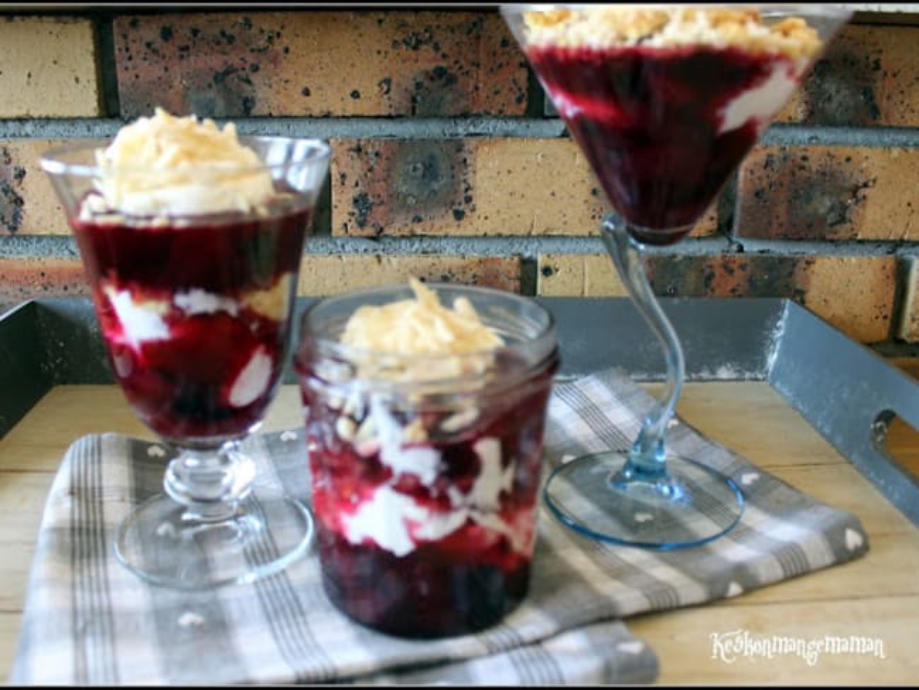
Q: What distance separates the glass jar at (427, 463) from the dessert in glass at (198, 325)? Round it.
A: Estimated: 10 cm.
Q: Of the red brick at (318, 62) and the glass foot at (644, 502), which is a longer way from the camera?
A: The red brick, it's more distant.
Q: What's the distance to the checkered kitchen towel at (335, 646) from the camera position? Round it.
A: About 50 cm from the camera.
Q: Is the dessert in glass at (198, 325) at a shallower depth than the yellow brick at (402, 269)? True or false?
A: True
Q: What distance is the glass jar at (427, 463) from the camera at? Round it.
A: I'd say 49 cm.
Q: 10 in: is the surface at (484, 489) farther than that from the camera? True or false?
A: True
